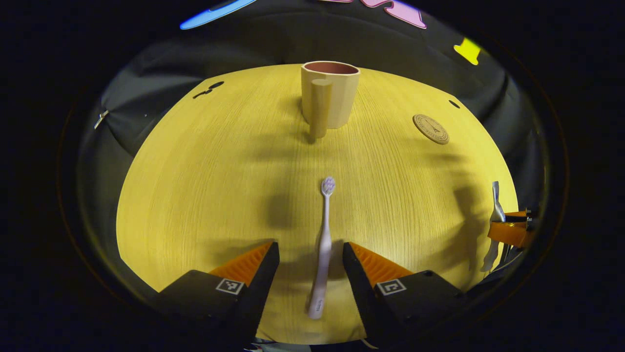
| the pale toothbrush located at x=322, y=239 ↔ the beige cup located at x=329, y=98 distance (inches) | 6.1 |
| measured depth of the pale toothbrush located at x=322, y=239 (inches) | 5.5 |
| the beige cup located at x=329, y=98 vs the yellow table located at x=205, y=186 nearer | beige cup |
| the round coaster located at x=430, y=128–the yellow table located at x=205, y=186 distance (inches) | 15.8 |
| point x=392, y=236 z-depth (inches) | 5.6 |
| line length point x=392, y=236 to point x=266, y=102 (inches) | 12.0 |
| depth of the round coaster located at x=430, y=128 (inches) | 9.2 |
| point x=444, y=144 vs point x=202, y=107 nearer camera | point x=444, y=144 |
